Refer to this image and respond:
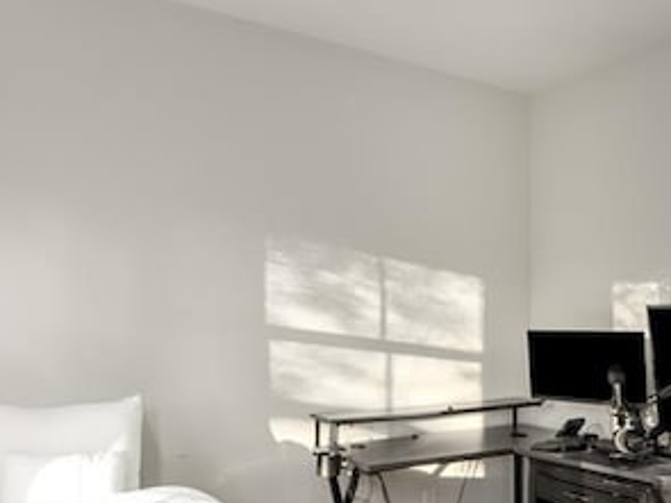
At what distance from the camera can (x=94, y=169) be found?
3.12 meters

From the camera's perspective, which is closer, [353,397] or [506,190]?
[353,397]

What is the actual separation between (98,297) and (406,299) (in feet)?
5.14

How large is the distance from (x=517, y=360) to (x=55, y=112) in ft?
9.05

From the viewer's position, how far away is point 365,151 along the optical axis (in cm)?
377

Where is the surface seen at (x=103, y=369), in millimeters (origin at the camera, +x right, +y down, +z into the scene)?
(-964, 509, 3010)

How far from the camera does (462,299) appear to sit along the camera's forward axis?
3.98 meters

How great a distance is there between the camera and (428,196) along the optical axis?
12.9ft

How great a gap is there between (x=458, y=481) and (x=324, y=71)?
2344 millimetres

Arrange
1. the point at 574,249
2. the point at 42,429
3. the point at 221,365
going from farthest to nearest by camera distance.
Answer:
the point at 574,249 → the point at 221,365 → the point at 42,429

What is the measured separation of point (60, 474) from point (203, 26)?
207 cm

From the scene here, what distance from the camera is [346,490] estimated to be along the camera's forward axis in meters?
3.09

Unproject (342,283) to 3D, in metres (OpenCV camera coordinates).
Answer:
(0.04, 0.17, 3.61)

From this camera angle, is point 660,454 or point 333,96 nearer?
point 660,454

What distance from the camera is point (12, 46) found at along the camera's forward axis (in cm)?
305

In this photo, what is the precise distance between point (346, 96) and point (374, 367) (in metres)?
1.41

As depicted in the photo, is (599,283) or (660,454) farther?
(599,283)

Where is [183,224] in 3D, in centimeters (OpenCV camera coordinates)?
(-67, -11, 326)

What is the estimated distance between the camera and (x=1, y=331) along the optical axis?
2865mm

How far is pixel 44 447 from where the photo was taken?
2605 mm

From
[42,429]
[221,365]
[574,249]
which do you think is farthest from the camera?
[574,249]

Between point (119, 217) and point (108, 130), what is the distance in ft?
1.21

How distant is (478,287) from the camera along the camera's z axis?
4.04 m
